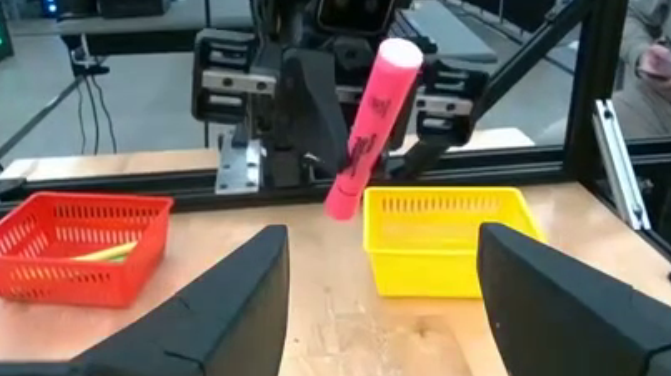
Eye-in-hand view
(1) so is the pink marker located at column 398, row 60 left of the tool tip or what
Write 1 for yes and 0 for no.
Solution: 0
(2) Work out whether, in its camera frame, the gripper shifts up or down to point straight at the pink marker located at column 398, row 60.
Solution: up
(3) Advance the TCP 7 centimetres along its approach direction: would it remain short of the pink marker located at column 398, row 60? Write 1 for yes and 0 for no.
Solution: 1
